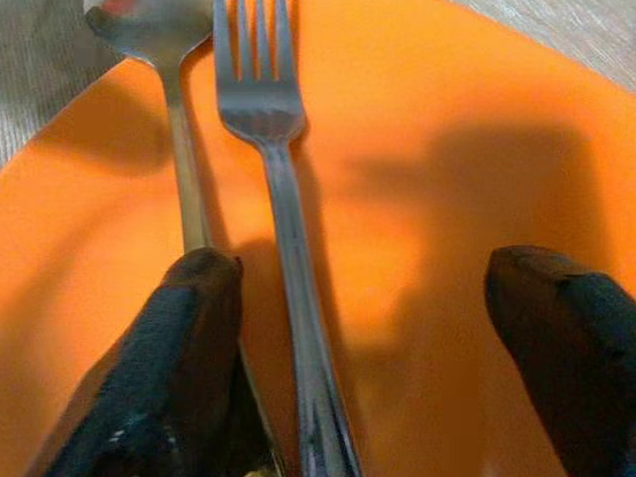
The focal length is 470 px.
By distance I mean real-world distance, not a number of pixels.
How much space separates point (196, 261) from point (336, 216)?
0.132ft

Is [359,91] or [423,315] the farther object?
[359,91]

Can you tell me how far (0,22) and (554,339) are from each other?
0.19m

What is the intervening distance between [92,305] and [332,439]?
0.193 feet

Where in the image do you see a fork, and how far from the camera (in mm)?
(290, 221), 113 mm

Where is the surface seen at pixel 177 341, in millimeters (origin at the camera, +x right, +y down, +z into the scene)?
(-20, 15, 67)

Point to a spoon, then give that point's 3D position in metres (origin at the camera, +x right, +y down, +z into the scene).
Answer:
(159,60), at (-0.047, -0.053, 0.137)

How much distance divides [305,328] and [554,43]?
0.15 meters

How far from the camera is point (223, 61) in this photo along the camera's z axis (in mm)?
138

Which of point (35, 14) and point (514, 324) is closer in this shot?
point (514, 324)

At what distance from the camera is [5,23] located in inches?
6.11

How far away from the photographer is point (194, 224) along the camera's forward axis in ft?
0.37

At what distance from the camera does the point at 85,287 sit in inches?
4.11

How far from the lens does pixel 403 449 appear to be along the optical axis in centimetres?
9.0

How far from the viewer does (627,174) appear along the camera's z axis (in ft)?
0.39

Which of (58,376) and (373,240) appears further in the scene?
(373,240)

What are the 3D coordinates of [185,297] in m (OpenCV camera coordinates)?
(-0.021, 0.009, 0.075)

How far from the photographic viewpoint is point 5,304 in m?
0.10

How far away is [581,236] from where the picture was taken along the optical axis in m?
0.11
